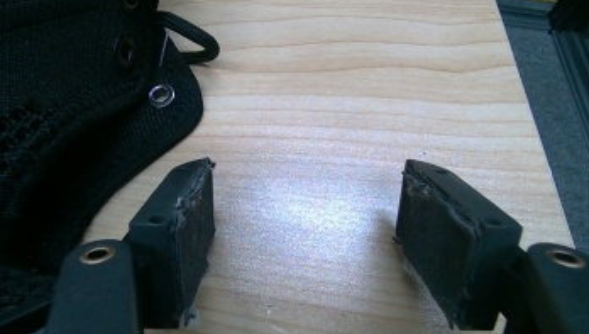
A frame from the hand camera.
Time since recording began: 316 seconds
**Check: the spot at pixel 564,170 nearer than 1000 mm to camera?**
Yes.

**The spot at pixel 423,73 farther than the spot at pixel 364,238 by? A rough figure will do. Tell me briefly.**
Something like 33 mm.

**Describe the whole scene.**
Dark, worn gripper fingers reach in over a light wood-grain surface with a bright patch of reflected light. A black mesh fabric item with metal eyelets and a cord loop lies at the left. A strip of grey flooring shows past the surface's edge at the upper right.

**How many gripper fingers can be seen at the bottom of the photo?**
Two

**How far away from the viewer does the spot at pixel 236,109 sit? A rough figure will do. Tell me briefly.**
Roughly 133 mm from the viewpoint.

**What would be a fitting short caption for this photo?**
Gripper above a wood-grain tabletop

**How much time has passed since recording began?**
316 seconds have passed since recording began.

